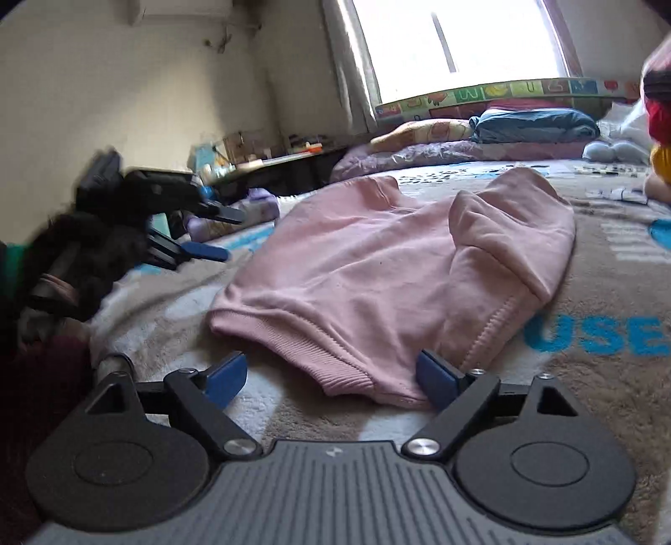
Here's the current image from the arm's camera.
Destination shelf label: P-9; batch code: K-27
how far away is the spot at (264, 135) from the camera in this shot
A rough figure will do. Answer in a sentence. The distance between the camera and the spot at (264, 135) comes out to 2287 mm.
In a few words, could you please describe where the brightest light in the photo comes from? Bright daylight from the window.
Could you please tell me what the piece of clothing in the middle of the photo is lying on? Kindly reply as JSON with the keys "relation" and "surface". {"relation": "on", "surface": "bed"}
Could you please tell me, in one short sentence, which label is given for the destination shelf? The destination shelf label is P-9.
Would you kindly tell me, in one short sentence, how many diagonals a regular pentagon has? A regular pentagon has five diagonals.
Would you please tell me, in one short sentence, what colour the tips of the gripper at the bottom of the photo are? The gripper tips are blue.
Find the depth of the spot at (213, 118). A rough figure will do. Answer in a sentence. The camera sees the spot at (213, 118) at a depth of 1948 mm.
